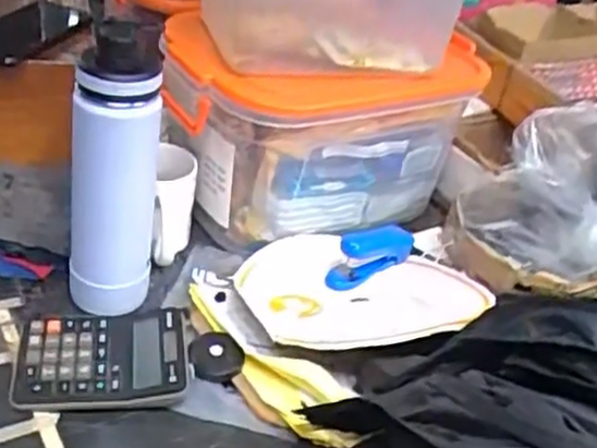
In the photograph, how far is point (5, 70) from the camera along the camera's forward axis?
80.5 cm

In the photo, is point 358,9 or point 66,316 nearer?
point 66,316

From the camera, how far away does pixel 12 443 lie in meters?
0.590

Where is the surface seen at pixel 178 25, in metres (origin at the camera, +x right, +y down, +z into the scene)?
(-0.137, -0.225, 0.867)

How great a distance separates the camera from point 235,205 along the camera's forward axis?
84.6cm

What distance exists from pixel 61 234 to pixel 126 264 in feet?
0.347

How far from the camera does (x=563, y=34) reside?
3.362 feet

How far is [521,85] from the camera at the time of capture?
975mm

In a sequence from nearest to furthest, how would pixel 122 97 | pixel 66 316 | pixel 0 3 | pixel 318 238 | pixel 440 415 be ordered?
pixel 440 415 < pixel 122 97 < pixel 66 316 < pixel 318 238 < pixel 0 3

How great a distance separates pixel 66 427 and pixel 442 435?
30.7 centimetres

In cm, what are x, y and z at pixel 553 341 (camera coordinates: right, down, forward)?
(17.5, 8.1, 55.0)

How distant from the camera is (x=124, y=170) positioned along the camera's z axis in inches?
25.57

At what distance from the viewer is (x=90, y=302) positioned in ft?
2.320

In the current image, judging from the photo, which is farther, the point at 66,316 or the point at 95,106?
the point at 66,316

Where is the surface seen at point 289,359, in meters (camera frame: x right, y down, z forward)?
(-0.008, 0.118, 0.677)

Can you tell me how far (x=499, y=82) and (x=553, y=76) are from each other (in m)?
0.075

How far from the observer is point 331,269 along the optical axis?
77.4 centimetres

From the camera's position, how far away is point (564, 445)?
0.447 metres

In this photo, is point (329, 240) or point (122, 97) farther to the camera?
point (329, 240)

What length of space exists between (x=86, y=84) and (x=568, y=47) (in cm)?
63.5

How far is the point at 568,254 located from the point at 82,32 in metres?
0.561

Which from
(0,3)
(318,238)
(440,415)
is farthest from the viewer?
(0,3)

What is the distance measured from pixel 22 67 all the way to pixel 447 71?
450mm
